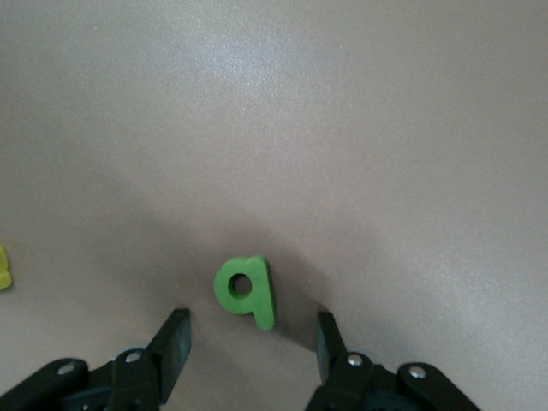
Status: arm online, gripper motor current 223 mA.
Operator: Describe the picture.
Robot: A green letter-shaped piece lies on a plain greyish surface in front of two black gripper fingers, with part of a yellow object at the left edge.
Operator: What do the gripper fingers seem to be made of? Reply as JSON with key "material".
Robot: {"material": "plastic"}
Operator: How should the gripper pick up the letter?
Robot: Pinch its sides gently.
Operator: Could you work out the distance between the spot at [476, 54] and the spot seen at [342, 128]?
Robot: Around 6.7 cm.
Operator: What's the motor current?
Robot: The gripper motor current is 223 mA.
